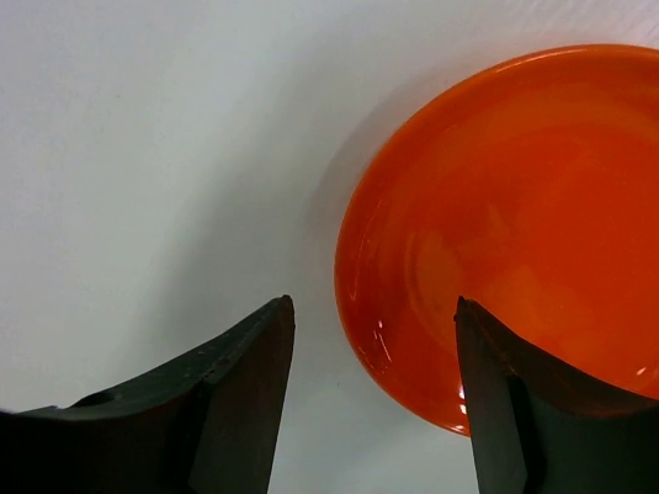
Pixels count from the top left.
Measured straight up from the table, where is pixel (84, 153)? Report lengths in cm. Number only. 0.0
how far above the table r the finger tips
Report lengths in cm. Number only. 3.0
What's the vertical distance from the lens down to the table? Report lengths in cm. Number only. 15.3
